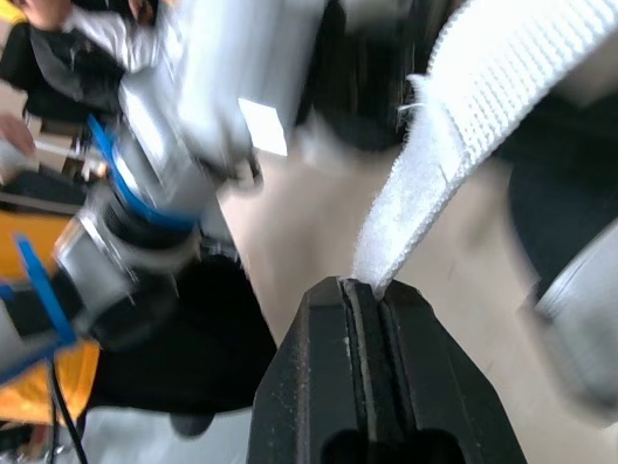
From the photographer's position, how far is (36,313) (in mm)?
267

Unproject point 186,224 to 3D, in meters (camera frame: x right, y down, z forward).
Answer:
(-0.070, -0.004, 0.264)

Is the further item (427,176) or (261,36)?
(261,36)

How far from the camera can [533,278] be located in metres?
0.18

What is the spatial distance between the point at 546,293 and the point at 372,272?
0.389 feet

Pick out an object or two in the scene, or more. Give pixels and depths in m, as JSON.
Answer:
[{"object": "white woven strap", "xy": [457, 140], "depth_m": 0.070}]

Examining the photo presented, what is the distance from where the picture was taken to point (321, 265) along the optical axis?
0.29 m

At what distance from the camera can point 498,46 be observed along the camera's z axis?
0.217 feet

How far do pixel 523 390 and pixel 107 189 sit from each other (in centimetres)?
22.6

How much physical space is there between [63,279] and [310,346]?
260mm

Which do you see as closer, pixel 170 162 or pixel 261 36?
pixel 261 36

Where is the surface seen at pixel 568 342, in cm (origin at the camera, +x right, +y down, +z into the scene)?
(9.2, 3.9, 16.0)

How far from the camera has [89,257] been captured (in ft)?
0.91

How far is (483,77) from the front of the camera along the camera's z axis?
0.07m

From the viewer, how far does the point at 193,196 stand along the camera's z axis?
0.24 meters

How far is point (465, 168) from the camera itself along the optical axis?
0.07 meters

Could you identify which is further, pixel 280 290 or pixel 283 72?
pixel 280 290

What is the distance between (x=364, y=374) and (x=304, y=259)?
0.24 metres
